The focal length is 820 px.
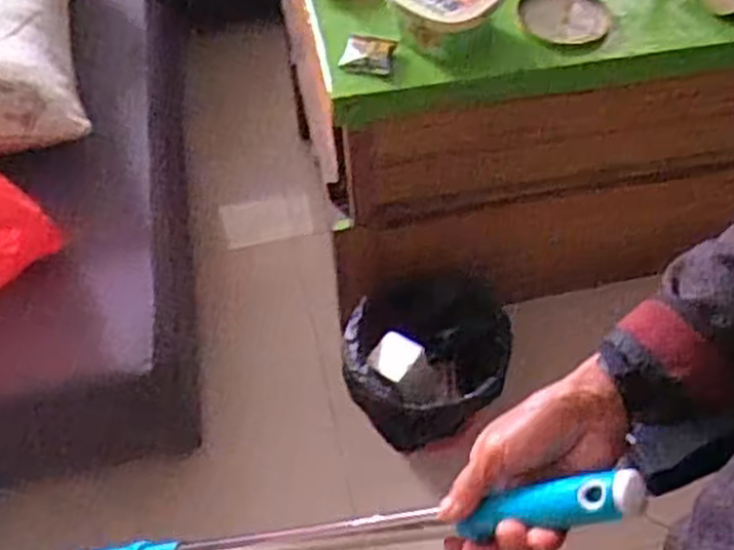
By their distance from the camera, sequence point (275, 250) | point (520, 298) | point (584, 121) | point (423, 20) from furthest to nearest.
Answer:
point (275, 250), point (520, 298), point (584, 121), point (423, 20)

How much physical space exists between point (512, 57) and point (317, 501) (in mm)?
1207

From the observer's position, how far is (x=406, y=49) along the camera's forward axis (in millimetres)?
1123

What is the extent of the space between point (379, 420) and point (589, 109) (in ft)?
1.865

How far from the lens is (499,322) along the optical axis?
4.471 feet

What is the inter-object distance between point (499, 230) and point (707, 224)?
0.404 meters

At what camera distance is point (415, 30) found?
1.106 m

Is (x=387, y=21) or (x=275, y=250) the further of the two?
(x=275, y=250)

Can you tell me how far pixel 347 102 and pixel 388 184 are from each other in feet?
0.624

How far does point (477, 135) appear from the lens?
3.966 feet

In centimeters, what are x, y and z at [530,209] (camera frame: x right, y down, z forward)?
(27.6, -11.0, 136.1)

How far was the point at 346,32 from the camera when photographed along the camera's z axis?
3.699ft

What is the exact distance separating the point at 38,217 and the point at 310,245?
0.910 m

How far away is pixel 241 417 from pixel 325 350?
25.8 centimetres

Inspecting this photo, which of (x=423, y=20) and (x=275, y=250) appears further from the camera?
(x=275, y=250)

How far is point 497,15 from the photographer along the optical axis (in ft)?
3.678

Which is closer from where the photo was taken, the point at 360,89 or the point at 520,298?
the point at 360,89

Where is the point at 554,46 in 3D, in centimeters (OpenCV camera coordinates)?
(26.6, -32.4, 113.4)

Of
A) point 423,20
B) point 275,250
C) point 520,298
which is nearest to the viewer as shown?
point 423,20

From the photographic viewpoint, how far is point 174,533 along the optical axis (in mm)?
1778

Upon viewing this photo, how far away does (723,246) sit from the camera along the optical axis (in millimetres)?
471

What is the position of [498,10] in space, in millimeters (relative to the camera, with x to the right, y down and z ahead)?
(183, -369, 1123)

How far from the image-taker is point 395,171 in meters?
1.247
